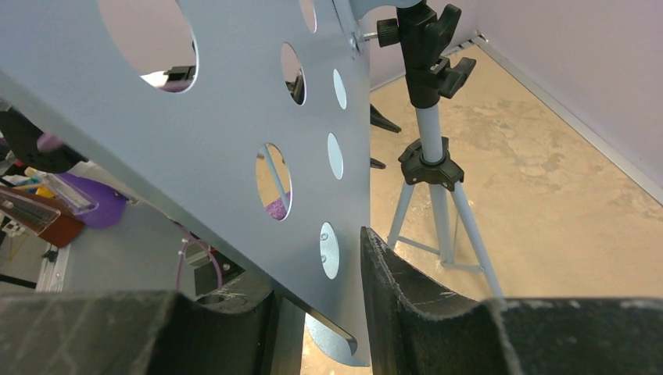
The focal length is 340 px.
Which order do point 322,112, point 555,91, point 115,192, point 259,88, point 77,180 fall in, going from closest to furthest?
point 259,88
point 322,112
point 555,91
point 77,180
point 115,192

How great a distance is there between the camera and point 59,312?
0.033 metres

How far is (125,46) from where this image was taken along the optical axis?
692mm

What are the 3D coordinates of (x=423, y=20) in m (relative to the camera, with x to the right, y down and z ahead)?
(0.060, -0.121, 0.238)

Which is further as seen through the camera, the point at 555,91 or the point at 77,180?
the point at 77,180

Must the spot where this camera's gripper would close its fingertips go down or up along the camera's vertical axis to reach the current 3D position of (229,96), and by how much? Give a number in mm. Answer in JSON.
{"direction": "up", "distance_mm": 51}

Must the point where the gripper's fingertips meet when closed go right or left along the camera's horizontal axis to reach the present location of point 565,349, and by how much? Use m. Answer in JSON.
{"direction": "right", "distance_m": 0.023}

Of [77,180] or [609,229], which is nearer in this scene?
[609,229]

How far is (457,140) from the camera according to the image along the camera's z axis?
724 millimetres

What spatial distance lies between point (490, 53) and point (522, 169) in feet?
1.170

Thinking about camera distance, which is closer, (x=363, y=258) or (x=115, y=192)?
(x=363, y=258)

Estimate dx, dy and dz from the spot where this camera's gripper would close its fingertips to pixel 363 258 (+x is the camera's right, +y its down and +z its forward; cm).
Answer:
(1.2, -0.1, -1.9)

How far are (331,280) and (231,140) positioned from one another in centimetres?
6.3

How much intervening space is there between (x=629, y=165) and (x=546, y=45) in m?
0.283

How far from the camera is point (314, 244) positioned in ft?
0.377

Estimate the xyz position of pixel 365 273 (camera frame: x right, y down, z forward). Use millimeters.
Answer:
(10, 30, 123)

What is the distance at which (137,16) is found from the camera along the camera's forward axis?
0.659m

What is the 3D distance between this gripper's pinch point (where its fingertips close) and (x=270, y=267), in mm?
65

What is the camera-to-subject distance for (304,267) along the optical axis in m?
0.104

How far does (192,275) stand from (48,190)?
51.6 cm

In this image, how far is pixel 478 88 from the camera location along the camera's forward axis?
0.785 meters

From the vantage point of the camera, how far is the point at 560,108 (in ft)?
2.255

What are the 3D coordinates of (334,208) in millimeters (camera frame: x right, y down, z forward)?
(-2, 7, 142)

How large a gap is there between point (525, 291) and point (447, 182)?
0.303 metres

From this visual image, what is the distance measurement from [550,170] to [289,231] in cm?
66.5

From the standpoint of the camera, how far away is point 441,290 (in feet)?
0.261

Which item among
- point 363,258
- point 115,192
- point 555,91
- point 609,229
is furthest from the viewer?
point 115,192
